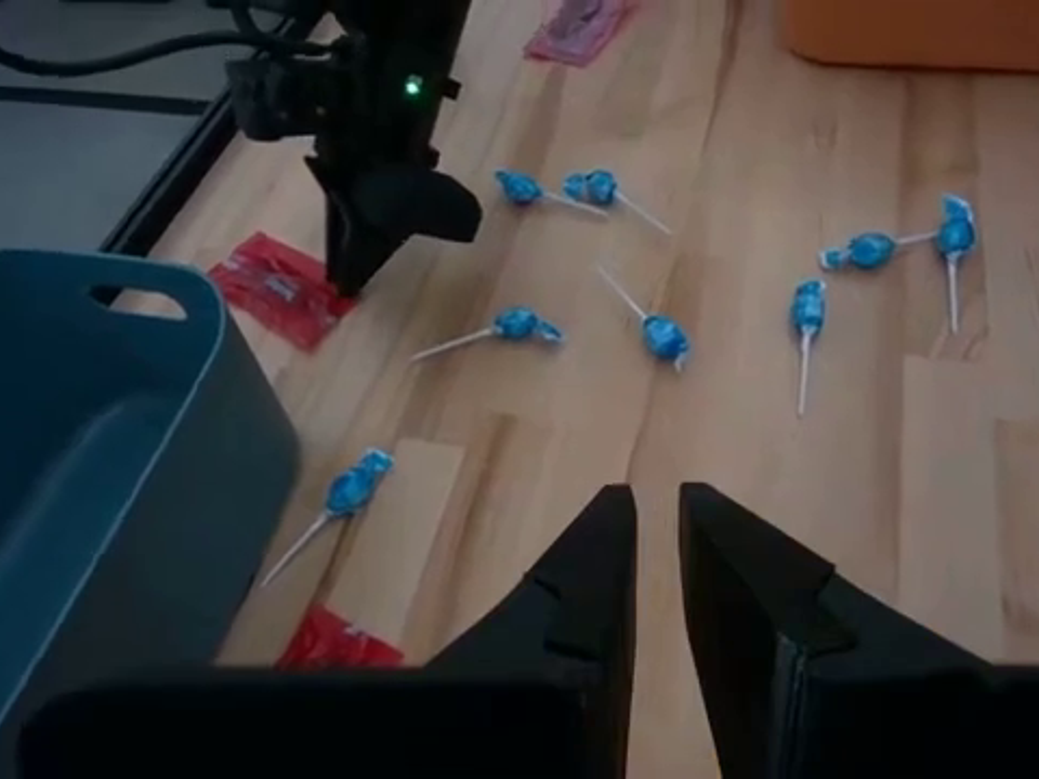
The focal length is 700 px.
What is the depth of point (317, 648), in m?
0.346
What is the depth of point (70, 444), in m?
0.417
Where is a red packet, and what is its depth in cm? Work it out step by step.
Pixel: (271, 282)
Opposite edges: (260, 321), (304, 253)
Apparent size = √((304 − 260)² + (321 − 253)²) = 81 px
Real size ≈ 5.7 cm
Depth = focal length × real size ÷ apparent size = 700 × 5.7 ÷ 81 = 49.3 cm
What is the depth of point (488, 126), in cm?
54.5
